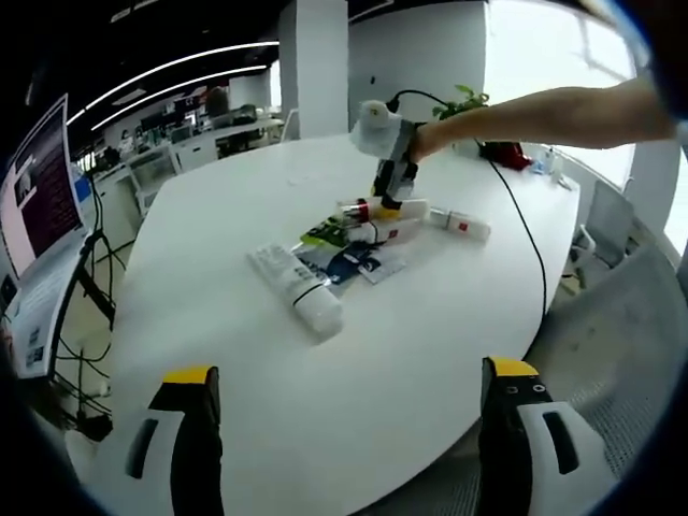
What distance separates the small white bottle at (462, 225) from the big white tube at (302, 286), in cm? Digits only.
29.4
the big white tube at (302, 286) further from lens than the small white bottle at (462, 225)
Return a boolean.
false
Need the closer of pixel (504, 362) and the round white table at (431, 354) to the camera.
pixel (504, 362)
Compute the depth of pixel (314, 406) in camera coordinates. (in cm) Digits only.
17.1
Along the viewing direction, how far away is pixel (407, 106), in cm? Digits only.
249.4
Is pixel (430, 162) nearer the camera than pixel (463, 313) is? Return a boolean.
false
Distance of pixel (504, 362) relative to pixel (355, 225), in cm? Digits only.
29.1
Can you estimate how far the round white table at (431, 354) is from pixel (407, 106), in cm? Digits only.
319.8
